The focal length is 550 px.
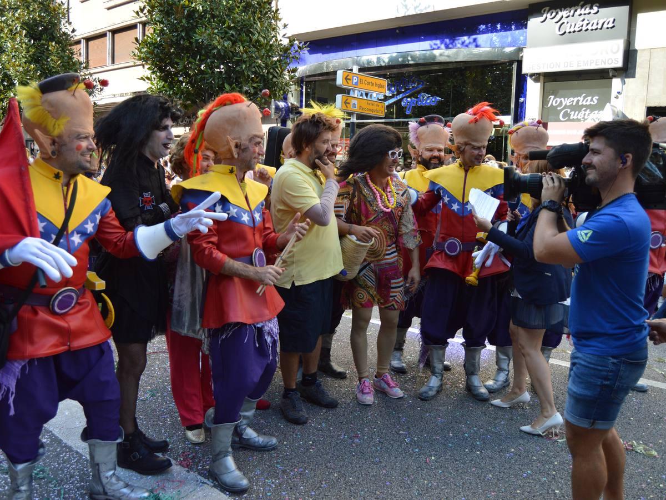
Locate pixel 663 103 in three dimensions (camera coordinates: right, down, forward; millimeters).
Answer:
(6114, -2707, 10401)

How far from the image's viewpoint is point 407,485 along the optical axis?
2.94 metres

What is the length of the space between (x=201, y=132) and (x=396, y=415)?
2275 millimetres

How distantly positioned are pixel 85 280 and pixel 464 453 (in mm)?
2353

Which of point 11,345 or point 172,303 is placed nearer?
point 11,345

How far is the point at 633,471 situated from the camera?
3.16 m

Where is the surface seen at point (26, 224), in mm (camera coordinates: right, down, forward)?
(-1194, -98, 2118)

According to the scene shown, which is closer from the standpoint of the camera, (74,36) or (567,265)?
(567,265)

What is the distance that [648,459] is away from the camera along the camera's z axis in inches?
130

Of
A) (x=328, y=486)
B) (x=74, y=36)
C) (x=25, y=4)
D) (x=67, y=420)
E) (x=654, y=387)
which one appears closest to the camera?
(x=328, y=486)

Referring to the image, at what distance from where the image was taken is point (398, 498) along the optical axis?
2.81m

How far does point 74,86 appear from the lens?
242 centimetres

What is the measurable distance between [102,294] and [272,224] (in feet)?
3.91

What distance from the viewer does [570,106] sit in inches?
452

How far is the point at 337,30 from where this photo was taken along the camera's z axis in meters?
15.2

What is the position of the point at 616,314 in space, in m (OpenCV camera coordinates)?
(1.18, 0.27, 2.32)

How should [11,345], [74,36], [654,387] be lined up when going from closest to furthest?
[11,345], [654,387], [74,36]

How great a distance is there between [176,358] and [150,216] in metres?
0.89

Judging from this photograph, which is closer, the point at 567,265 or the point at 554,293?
the point at 567,265

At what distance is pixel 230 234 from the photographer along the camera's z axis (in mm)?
2869

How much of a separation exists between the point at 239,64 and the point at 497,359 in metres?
7.64

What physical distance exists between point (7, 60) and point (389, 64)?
1090 centimetres

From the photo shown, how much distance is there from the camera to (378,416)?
149 inches
